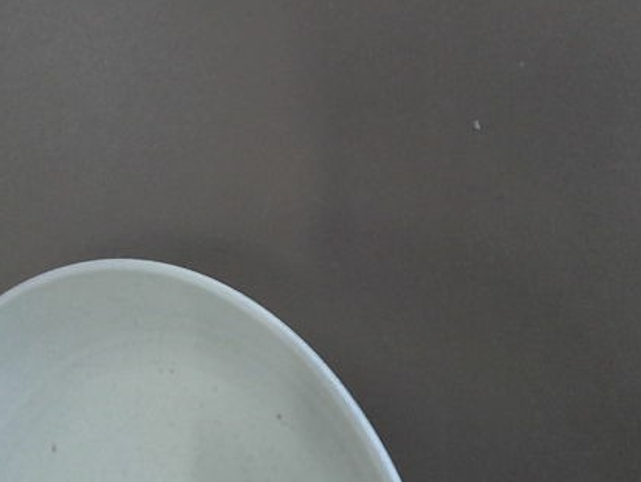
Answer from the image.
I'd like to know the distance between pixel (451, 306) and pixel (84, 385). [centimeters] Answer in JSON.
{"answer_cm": 11.7}
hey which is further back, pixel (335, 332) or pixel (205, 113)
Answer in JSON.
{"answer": "pixel (205, 113)"}
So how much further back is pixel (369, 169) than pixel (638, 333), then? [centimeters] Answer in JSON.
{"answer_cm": 4.1}
